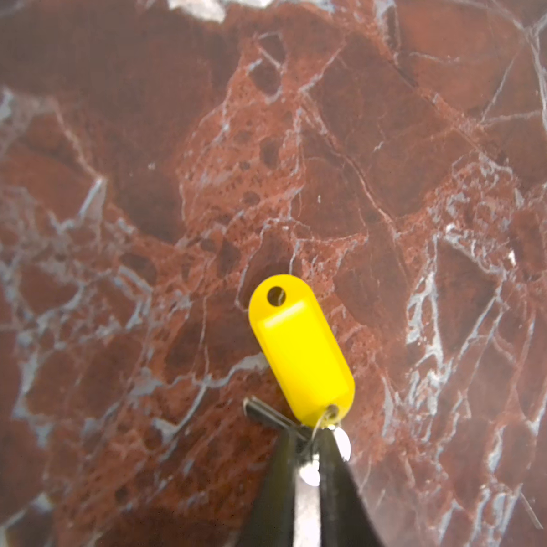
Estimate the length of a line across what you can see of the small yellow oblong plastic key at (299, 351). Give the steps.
Actual span ≈ 2.2 cm
Endpoints: (270, 366), (333, 335)
Apparent span = √((333 − 270)² + (366 − 335)²) = 70 px
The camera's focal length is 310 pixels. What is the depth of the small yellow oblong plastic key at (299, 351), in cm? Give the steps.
Depth = focal length × actual span / apparent span = 310 × 2.2 / 70 = 9.7 cm
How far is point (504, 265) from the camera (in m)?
0.146
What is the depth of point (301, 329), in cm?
9.7
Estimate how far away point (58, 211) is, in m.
0.082
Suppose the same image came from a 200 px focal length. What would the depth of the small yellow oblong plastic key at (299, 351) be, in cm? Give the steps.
Depth = focal length × actual span / apparent span = 200 × 2.2 / 70 = 6.3 cm
